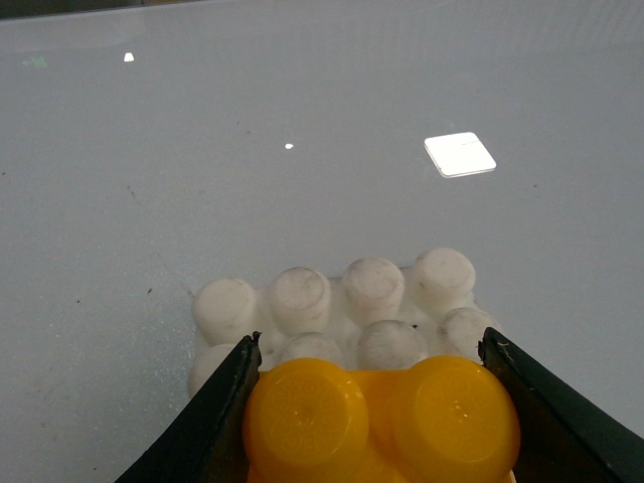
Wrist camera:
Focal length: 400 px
From the viewpoint of this photo, the point at column 587, row 193 is 9.8 inches away.
The real-world distance between the point at column 112, row 124 and the point at column 74, row 418 is approximately 8.9 inches.
The depth of the point at column 415, row 461 is 2.9 inches.
The straight-line distance between the point at column 10, row 370 and the point at column 109, row 395 is 2.0 inches.
Of the point at column 625, row 256 and the point at column 109, row 395, the camera is closer to the point at column 109, row 395.
The point at column 112, row 124 appears at a camera distance of 12.1 inches.
The point at column 74, row 418 sits 6.5 inches from the camera.
The point at column 10, row 370 is at a depth of 7.1 inches.
